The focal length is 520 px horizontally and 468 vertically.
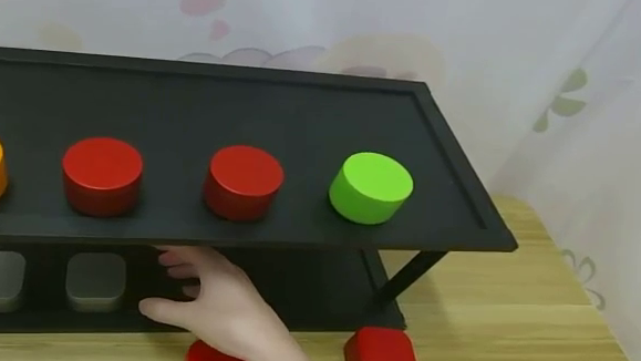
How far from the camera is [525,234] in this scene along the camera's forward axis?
77.8cm

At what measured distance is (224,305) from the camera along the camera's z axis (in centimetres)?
38.3

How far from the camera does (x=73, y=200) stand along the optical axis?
12.75 inches

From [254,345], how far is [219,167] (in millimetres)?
146

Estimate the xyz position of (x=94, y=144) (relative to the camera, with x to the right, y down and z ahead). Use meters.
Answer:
(-0.151, -0.028, 0.328)

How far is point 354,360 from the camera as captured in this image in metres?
0.512

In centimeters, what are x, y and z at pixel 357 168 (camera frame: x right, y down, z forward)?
(2.6, -1.0, 40.5)

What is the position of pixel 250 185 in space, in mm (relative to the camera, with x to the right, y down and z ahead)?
(-48, 4, 355)

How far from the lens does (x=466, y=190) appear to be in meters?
0.485

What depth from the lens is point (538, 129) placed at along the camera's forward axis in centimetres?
70.8

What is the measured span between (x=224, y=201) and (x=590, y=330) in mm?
511

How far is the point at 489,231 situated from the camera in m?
0.466

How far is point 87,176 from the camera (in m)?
0.314

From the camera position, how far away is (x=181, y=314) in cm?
39.2
